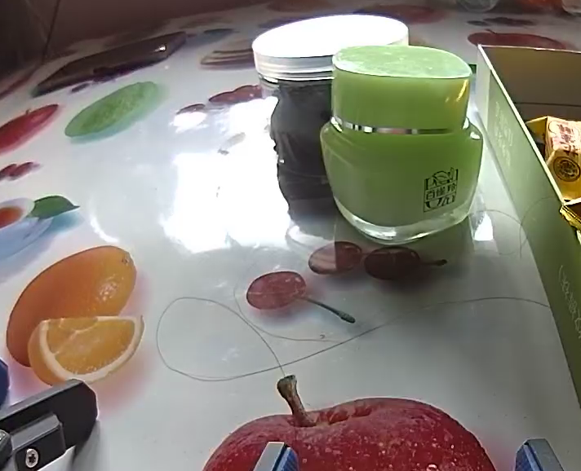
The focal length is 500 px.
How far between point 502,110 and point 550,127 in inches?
0.88

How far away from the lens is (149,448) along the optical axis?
13.5 cm

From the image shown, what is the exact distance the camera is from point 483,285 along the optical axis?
0.16 m

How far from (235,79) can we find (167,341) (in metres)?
0.25

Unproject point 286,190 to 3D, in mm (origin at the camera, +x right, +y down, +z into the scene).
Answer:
(-2, -20, 226)

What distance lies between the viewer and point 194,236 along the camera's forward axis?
0.695ft

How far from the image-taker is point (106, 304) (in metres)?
0.19

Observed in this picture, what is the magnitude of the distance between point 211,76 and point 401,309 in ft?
0.94

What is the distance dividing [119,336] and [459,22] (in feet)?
1.36

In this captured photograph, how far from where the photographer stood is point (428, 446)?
0.12 m

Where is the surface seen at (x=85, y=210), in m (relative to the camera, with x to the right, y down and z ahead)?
(-0.109, -0.016, 0.251)

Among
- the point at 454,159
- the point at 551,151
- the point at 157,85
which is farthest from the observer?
the point at 157,85

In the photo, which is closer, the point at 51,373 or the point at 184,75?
the point at 51,373

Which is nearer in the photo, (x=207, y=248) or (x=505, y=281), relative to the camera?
(x=505, y=281)

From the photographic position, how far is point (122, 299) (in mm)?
189

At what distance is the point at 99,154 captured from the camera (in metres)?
0.31

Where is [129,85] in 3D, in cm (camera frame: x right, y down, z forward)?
(-14.4, -13.3, 41.3)

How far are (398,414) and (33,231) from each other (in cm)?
21.5

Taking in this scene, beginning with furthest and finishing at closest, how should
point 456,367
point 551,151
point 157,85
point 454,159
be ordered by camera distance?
point 157,85 → point 551,151 → point 454,159 → point 456,367

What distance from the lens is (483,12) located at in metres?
0.47

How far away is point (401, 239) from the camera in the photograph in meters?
0.18

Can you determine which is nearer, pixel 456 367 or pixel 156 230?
pixel 456 367

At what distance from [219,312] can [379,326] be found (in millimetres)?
56
